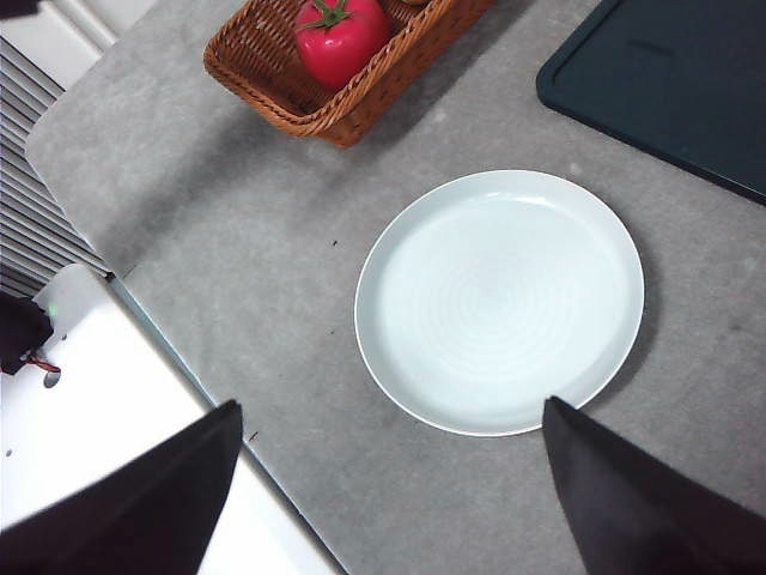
(1) In this gripper-camera shot, is the tomato located at (339,32) positioned within 0.15 metres of the fingertips, measured point to point?
[A] No [B] Yes
Solution: A
(2) If the robot picked up the plate located at (498,304), would it need to carry it left or right to reach the tomato located at (339,32)?
[A] right [B] left
Solution: B
(3) Tell me whether the tomato located at (339,32) needs to go down or up in the image to reach the plate located at (498,304).
[A] up [B] down
Solution: B
